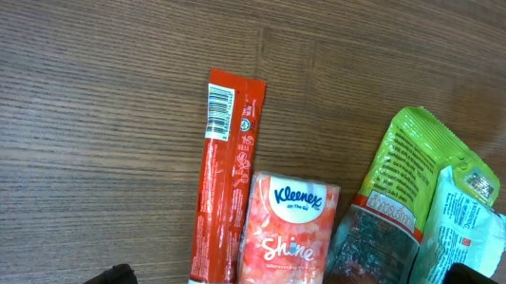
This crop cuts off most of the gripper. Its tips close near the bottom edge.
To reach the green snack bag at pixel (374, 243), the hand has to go right.
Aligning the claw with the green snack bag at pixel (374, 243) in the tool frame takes 0.056 m right and 0.062 m down.
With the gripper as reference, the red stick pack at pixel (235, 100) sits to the left.
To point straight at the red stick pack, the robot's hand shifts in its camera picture up.
